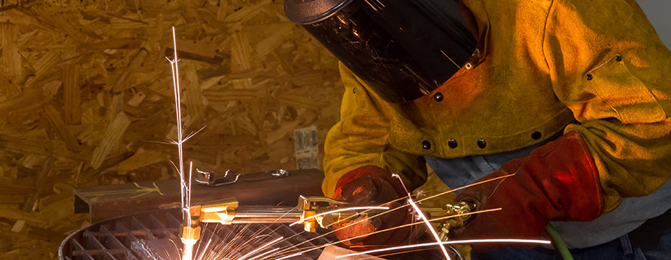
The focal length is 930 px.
### How far into the scene is the red welding glove at (535, 193), counting from the camera? Answer in cm. Write numbers in words.
one hundred thirty-two centimetres

### How far does the camera sit from the cutting torch at (307, 214)? Answer in cm. Write numbers in words.
one hundred thirty centimetres

### I'd like the distance from the camera to point (470, 133). Answer in cm. Write numbers in words.
one hundred forty-nine centimetres

### Between the red welding glove at (535, 193) and the cutting torch at (307, 214), what's the distance? Answer in cm. Write numbers in words.
thirty-three centimetres

### what is distance of point (513, 44) to the camera
Answer in cm. Write numbers in words.
one hundred thirty-nine centimetres

### Which is closer to where the photo was taken from, point (6, 4) or point (643, 180)?
point (643, 180)

